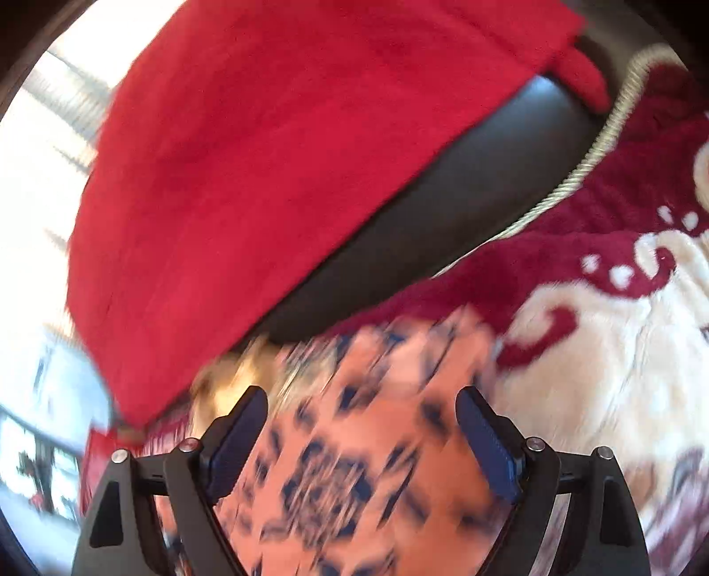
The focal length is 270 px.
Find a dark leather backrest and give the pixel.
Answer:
(443,212)

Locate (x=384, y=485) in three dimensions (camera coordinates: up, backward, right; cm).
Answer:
(-8.5, -11.0, 1.2)

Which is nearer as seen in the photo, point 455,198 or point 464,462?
point 464,462

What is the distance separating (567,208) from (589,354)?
0.12 meters

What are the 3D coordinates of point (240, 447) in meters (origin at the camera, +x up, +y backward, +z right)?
(-0.049, -0.080, -0.041)

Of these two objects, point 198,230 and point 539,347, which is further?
point 198,230

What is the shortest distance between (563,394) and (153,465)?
0.17m

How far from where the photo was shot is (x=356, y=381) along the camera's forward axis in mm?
155

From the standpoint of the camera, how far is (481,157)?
0.18 m

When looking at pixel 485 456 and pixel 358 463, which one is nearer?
pixel 485 456

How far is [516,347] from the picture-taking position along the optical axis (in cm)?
13.1

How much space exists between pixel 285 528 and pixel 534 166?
33.2 cm

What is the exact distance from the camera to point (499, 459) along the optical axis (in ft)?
0.21

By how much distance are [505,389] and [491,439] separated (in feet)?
0.20

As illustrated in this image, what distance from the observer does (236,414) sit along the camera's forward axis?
0.09 metres

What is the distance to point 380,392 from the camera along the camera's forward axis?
5.55 inches

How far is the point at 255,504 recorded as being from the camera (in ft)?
0.51

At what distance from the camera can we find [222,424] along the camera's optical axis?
78mm
